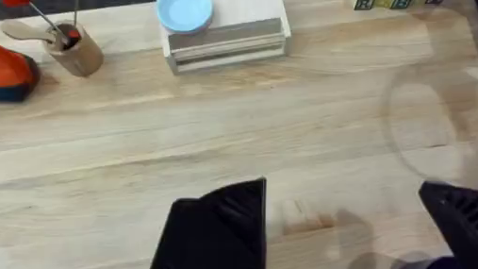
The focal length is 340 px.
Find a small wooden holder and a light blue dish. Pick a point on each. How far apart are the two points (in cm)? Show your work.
Small wooden holder: at (80, 58), depth ≈ 49.8 cm
Light blue dish: at (186, 8), depth ≈ 49.2 cm
Offset across the image ≈ 17.0 cm
Depth offset = 49.8 - 49.2 = 0.6 cm
Total distance = √(offset across the image² + depth offset²) = √(17.0² + 0.6²) = 17.0 cm
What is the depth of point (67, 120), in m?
0.512
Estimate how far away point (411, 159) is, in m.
0.504
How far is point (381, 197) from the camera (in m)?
0.487
